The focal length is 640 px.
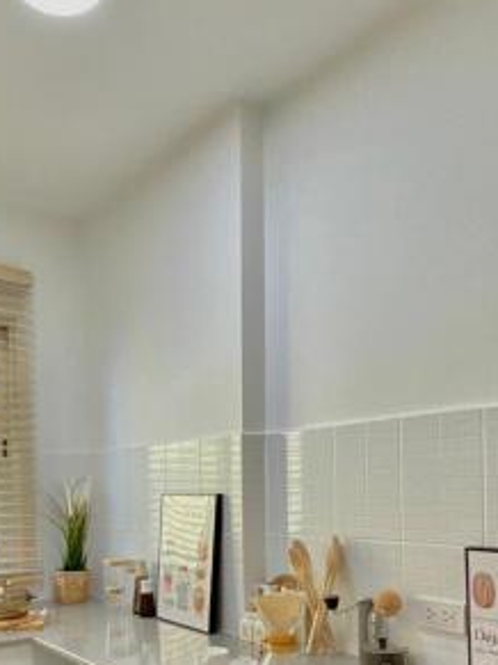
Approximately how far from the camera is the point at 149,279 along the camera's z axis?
2274mm

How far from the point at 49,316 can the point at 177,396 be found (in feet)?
2.44

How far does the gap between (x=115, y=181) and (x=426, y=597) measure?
1726 millimetres

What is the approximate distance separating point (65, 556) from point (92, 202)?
1.33 meters

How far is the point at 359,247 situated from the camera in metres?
1.74

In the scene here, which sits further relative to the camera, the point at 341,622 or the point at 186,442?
the point at 186,442

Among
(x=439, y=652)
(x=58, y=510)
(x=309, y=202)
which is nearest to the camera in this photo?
(x=439, y=652)

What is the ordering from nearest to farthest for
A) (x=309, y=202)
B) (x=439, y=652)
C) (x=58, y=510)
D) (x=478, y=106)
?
(x=439, y=652) < (x=478, y=106) < (x=309, y=202) < (x=58, y=510)

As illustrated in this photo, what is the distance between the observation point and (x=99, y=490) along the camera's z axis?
2317 millimetres

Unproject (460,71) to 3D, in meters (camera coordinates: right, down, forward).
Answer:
(0.42, -0.51, 1.63)

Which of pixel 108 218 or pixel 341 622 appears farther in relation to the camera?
pixel 108 218

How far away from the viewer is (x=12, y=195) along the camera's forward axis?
2417 mm

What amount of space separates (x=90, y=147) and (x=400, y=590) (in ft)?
5.31

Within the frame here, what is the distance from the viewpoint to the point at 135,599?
193 centimetres

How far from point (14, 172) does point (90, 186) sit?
264mm

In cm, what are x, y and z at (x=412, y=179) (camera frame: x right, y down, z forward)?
(35, -31, 166)

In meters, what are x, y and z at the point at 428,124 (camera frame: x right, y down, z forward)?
(0.37, -0.42, 1.66)

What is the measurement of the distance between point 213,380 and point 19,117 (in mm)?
935

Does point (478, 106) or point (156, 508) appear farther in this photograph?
point (156, 508)

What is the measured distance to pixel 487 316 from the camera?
146cm

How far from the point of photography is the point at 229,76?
1.92m

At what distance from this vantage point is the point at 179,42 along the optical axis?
177cm

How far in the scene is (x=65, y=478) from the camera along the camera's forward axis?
239cm
